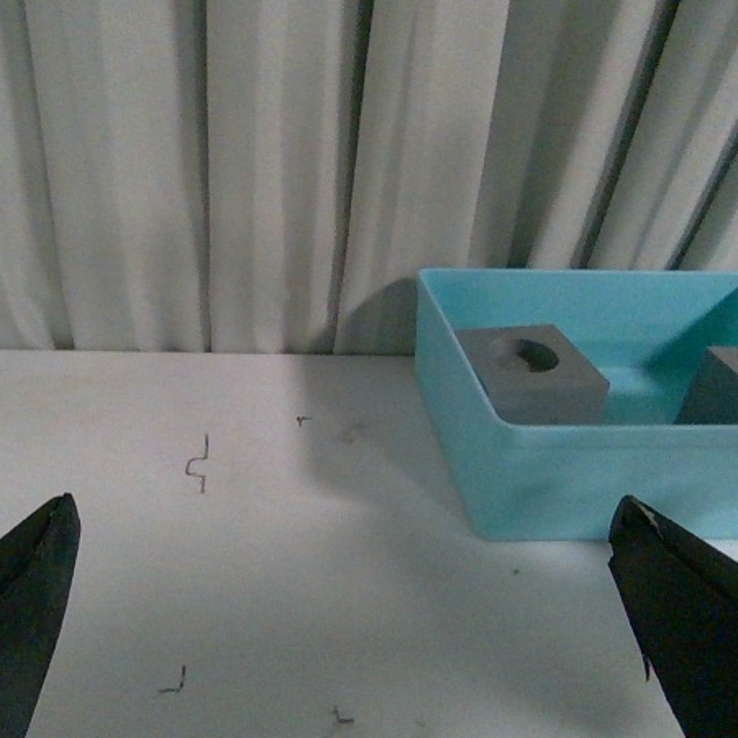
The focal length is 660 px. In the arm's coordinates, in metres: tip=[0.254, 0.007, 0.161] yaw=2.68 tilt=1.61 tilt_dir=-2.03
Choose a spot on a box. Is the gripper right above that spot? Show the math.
Box: at (568, 471)
Where the gripper would land: below the image
Offset right in the image ~ 0.182 m
Offset up in the image ~ 0.245 m
Image right, in the arm's axes = (cos(yaw), sin(yaw)) = (cos(2.68), sin(2.68)) = (-0.895, 0.445)
Image up, in the arm's axes = (-sin(yaw), cos(yaw)) = (-0.445, -0.895)
Move = offset right * image right + offset up * image up = 0.182 * (-0.895, 0.445) + 0.245 * (-0.445, -0.895) = (-0.272, -0.138) m
Goal = tip + move = (0.254, 0.007) + (-0.272, -0.138) = (-0.018, -0.131) m
Length of the move = sqrt((-0.272)**2 + (-0.138)**2) = 0.305 m
Lined up (within 0.02 m)? 0.305 >= 0.02, so no
